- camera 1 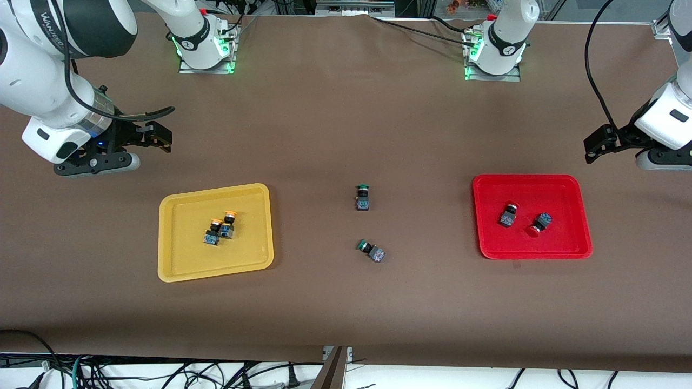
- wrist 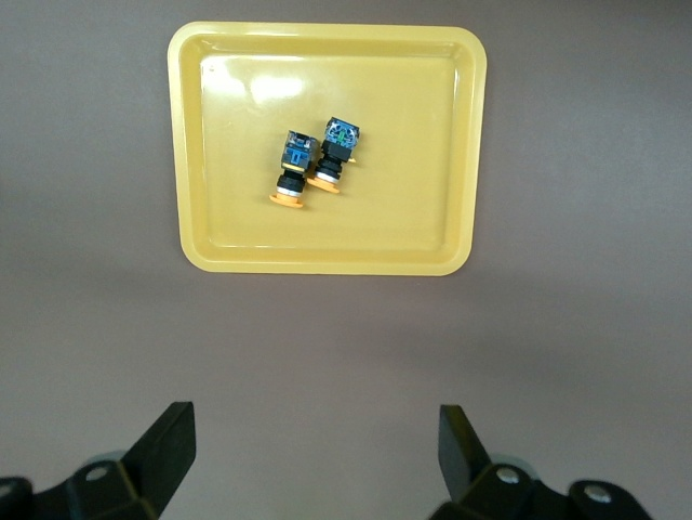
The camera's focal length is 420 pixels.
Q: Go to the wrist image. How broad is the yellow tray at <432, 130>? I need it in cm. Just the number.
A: 33
